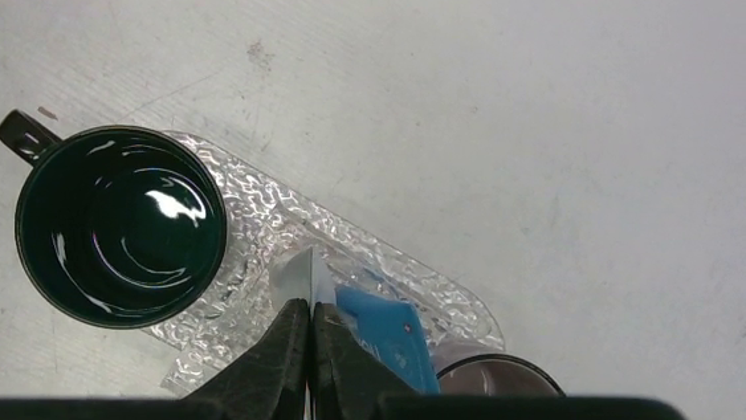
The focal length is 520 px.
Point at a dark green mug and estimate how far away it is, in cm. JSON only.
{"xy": [123, 220], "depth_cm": 29.9}
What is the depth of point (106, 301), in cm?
25.0
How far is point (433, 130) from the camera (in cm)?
33.3
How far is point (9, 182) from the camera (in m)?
0.30
